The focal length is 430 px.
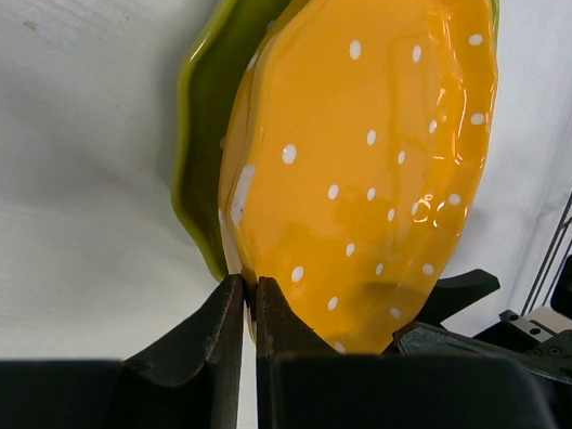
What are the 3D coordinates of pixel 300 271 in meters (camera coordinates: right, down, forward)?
(0.007, 0.028, 0.205)

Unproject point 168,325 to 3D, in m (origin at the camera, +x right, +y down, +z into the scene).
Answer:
(-0.064, 0.061, 0.226)

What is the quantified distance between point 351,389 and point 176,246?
184 mm

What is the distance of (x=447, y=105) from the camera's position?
236mm

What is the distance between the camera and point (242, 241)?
0.137m

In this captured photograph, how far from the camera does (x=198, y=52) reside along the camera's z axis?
167 mm

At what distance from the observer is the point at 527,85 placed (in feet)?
1.021

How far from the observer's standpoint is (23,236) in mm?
162

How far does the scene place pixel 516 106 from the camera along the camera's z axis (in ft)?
1.040

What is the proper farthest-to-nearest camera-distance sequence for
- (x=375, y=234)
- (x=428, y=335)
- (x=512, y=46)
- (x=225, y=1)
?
(x=512, y=46) > (x=375, y=234) > (x=428, y=335) > (x=225, y=1)

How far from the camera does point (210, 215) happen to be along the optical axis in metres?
0.203

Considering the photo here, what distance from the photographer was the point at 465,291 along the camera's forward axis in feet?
0.966

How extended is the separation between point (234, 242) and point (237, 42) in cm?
8.7

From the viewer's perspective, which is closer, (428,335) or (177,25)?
(177,25)

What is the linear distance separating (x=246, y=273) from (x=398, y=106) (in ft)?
0.426

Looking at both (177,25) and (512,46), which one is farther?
(512,46)

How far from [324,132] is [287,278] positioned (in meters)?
0.069

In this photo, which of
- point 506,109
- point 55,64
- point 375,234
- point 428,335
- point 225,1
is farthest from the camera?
point 506,109

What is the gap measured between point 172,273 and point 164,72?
0.098m

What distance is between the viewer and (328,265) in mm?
218

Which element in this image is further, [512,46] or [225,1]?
[512,46]

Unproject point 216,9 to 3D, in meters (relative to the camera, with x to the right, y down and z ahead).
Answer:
(-0.027, -0.079, 0.165)

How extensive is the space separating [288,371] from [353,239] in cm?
19.1
